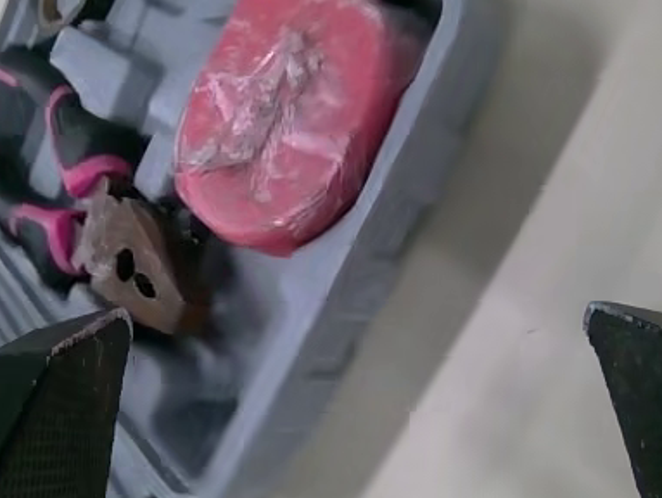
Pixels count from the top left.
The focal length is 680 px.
proximity winner the spot at pixel x=329, y=438 vs the spot at pixel x=87, y=116	spot at pixel x=329, y=438
the spot at pixel x=628, y=208 depth (centimeters)	9.6
measured distance the spot at pixel x=472, y=140 to the spot at pixel x=87, y=116 (centimeters)	12.2
the spot at pixel x=137, y=407 depth estimate (centimeters)	14.0
true distance the spot at pixel x=329, y=438 to the spot at pixel x=137, y=407 (centimeters)	4.6
